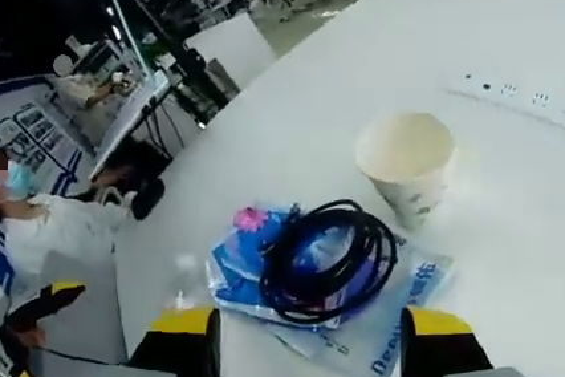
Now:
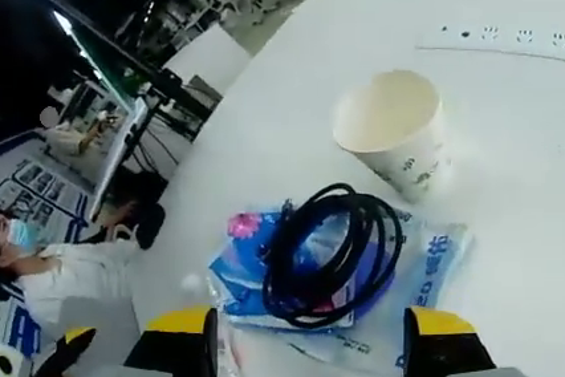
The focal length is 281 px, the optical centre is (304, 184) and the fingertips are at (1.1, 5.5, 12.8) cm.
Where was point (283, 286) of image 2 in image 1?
[280, 281]
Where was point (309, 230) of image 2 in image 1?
[312, 236]
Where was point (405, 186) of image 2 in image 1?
[407, 215]
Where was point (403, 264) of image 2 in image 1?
[392, 282]
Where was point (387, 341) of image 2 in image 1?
[368, 346]
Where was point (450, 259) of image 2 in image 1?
[434, 285]
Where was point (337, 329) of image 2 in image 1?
[322, 329]
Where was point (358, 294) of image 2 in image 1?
[348, 301]
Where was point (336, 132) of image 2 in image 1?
[358, 157]
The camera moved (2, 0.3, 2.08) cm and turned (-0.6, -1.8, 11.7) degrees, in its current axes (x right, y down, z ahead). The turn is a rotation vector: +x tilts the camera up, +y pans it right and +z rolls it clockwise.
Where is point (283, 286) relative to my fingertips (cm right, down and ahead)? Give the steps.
In image 1: (280, 281)
Lens distortion: small
With the camera's turn undone = (280, 281) rotated by (0.6, 1.8, -11.7) degrees = (309, 280)
Disparity in x = 309 − 283 = 26 px
Pixels from centre = 309 − 304 = 5 px
Depth = (focal length × move right − pixels from centre × move ahead) / disparity = (281 × 2 − 5 × 2.08) / 26 = (562 − 10.4) / 26 = 551.6 / 26 = 21.2 cm
Right of the camera ≈ -1.7 cm
Down from the camera ≈ 8.0 cm
Offset = (right, down, depth) − fingertips = (-1.7, 8.0, 21.2) − (1.1, 5.5, 12.8) = (-2.8, 2.5, 8.4) cm
Is that point where the fingertips would close? no
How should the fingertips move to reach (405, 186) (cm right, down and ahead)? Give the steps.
In image 1: (407, 215)
Lens distortion: too large to triangulate
Depth by eye ≈ 18.4 cm
Right of the camera ≈ 6.9 cm
Down from the camera ≈ 0.1 cm
Offset = (right, down, depth) − fingertips = (6.9, 0.1, 18.4) − (1.1, 5.5, 12.8) = (5.8, -5.4, 5.6) cm
Is that point where the fingertips would close? no
